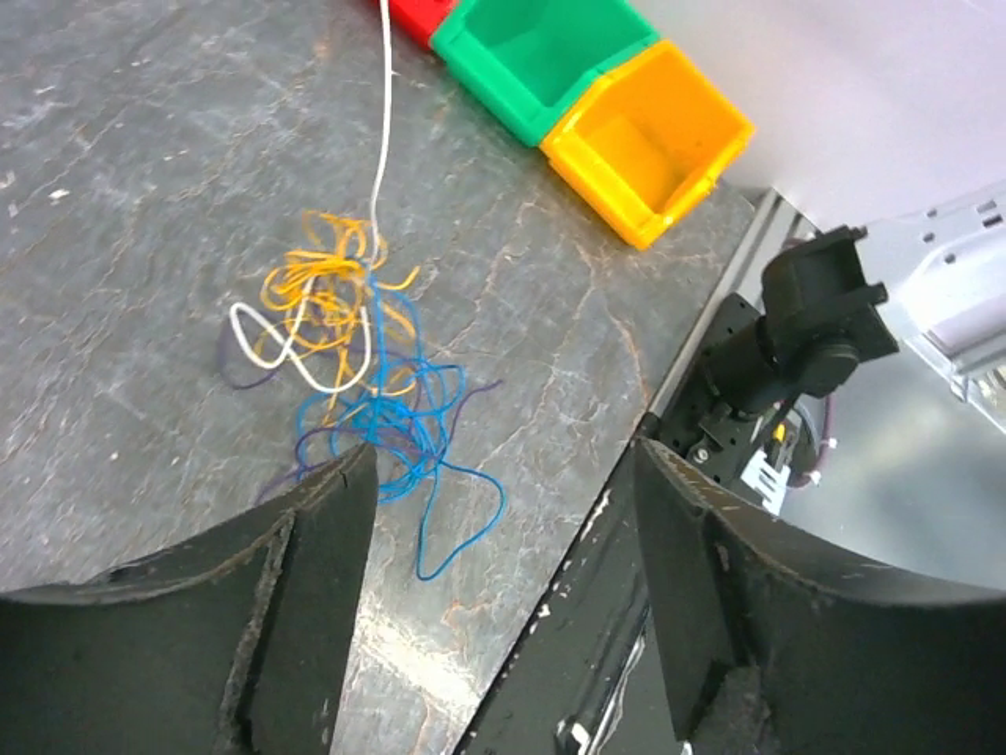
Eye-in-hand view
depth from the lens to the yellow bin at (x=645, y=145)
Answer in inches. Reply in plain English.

In this image, the depth of the yellow bin at (x=645, y=145) is roughly 23.9 inches.

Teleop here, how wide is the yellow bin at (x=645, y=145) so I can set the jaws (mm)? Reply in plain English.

The span of the yellow bin at (x=645, y=145) from edge to edge is 124 millimetres.

